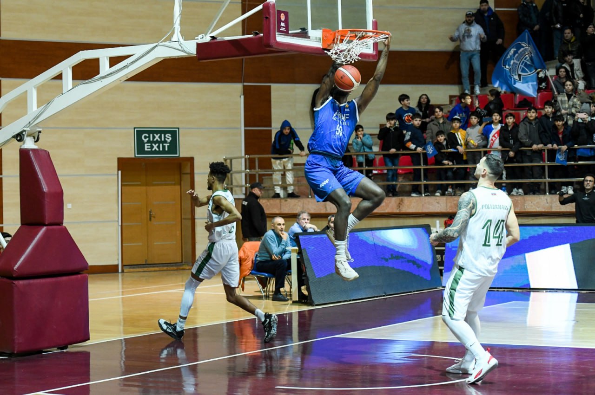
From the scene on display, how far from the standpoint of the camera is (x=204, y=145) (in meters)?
20.1

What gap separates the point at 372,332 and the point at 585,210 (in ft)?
20.9

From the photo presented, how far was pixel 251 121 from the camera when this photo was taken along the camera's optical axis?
67.4 ft

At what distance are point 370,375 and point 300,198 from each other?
1141 cm

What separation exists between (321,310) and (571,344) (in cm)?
437

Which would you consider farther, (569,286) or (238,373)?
(569,286)

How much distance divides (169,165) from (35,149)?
35.9 ft

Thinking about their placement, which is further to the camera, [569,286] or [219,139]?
[219,139]

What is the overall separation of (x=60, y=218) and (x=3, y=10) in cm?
1086

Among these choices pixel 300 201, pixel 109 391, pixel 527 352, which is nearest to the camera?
pixel 109 391

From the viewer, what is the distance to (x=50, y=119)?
10.0 meters

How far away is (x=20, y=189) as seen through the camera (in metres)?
9.41

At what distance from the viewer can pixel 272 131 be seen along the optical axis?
20.7m

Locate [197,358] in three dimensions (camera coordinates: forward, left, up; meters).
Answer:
(8.60, 1.09, -1.77)

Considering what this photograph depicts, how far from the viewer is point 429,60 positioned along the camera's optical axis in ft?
72.5

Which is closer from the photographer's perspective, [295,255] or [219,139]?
[295,255]

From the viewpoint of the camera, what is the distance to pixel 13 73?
60.9ft

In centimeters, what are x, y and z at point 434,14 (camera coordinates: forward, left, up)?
(2216, -388, 518)

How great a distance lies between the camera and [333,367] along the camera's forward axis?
794 centimetres

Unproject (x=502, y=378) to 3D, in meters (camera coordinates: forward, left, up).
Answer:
(7.25, -1.90, -1.67)

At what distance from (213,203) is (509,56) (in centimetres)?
1271

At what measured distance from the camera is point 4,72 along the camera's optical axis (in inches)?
728

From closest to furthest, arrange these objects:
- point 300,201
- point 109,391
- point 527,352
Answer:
point 109,391 → point 527,352 → point 300,201
